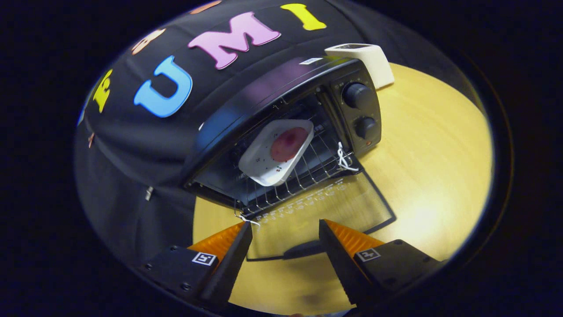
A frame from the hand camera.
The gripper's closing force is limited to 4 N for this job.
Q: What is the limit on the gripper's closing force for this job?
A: The gripper's closing force is limited to 4 N.
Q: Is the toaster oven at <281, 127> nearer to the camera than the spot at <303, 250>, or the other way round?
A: The spot at <303, 250>.
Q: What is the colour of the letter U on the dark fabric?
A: Light blue.
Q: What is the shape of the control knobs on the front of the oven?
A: The control knobs are round.
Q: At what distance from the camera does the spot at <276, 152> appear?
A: 0.265 m.
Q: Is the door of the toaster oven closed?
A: No, the door of the toaster oven is open.
